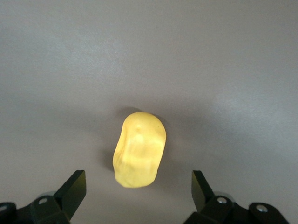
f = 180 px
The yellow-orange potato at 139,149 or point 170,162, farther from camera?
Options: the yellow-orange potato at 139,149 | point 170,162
point 170,162
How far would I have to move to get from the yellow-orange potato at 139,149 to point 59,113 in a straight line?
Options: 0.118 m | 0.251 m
0.118 m
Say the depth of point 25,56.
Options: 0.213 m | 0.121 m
0.213 m
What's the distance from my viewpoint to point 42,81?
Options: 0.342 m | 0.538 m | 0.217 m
0.217 m
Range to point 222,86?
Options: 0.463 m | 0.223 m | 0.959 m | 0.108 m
0.223 m
